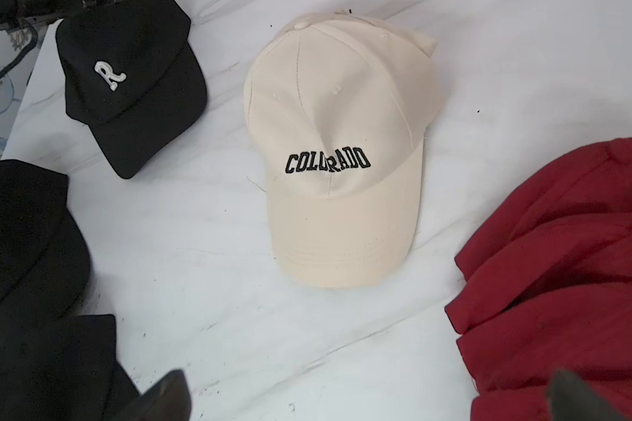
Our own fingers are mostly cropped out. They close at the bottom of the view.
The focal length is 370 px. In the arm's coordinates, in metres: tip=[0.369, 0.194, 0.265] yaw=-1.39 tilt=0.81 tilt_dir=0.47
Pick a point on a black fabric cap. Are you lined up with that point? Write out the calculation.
Black fabric cap: pixel (46, 390)
Going straight down, the gripper lands at: (448, 338)
Error right in the image ≈ -0.375 m
Error up in the image ≈ -0.051 m
Image right, in the arm's axes = (cos(yaw), sin(yaw)) = (cos(-1.39), sin(-1.39)) = (0.180, -0.984)
Image up, in the arm's axes = (-sin(yaw), cos(yaw)) = (0.984, 0.180)
Move = error right × image right + error up × image up = -0.375 × (0.180, -0.984) + (-0.051) × (0.984, 0.180) = (-0.118, 0.360) m
Goal = tip + move = (0.369, 0.194) + (-0.118, 0.360) = (0.251, 0.554) m
Length of the move = √((-0.118)² + 0.360²) = 0.379 m
Lined up (within 0.02 m)? 0.379 ≥ 0.02, so no
